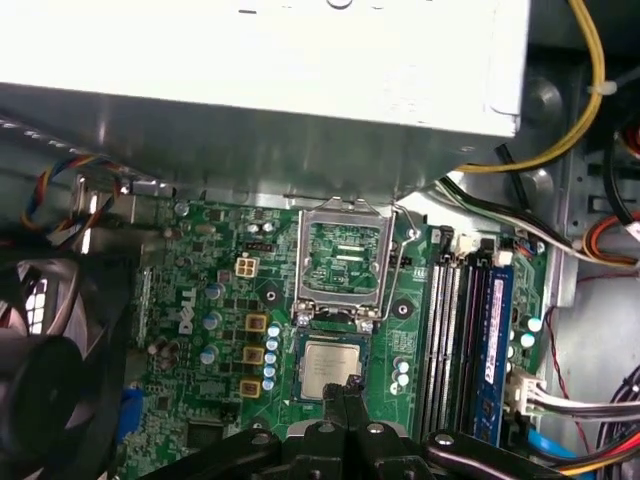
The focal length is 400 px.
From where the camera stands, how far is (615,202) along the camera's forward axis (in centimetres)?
16.9

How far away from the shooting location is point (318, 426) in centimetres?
10.3

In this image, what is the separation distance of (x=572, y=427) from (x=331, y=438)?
0.22 metres

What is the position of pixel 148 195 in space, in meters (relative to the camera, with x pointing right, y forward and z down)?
(-0.095, 0.220, -0.028)

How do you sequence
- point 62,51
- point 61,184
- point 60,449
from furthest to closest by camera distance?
point 61,184 → point 60,449 → point 62,51

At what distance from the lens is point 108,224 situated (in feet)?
0.64

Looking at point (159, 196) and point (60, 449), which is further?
point (159, 196)

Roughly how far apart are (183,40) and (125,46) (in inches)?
0.49

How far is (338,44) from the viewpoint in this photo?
0.277 feet

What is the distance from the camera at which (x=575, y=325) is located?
0.24 metres

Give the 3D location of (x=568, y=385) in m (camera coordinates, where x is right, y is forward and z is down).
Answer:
(0.153, 0.240, 0.086)

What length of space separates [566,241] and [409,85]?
6.95 inches

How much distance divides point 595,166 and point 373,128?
0.21 m

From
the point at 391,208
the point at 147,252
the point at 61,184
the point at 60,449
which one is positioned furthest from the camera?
the point at 391,208

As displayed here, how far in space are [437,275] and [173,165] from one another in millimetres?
148

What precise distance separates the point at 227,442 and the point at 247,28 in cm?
9.5

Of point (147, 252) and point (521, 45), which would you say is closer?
point (521, 45)

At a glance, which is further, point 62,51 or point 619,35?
point 619,35

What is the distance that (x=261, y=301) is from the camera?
0.23 m

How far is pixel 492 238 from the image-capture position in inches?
8.86

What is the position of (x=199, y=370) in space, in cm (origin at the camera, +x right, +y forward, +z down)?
(-6.8, 22.5, 7.1)

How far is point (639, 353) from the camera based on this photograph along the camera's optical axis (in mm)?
241

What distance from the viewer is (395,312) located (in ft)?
0.74
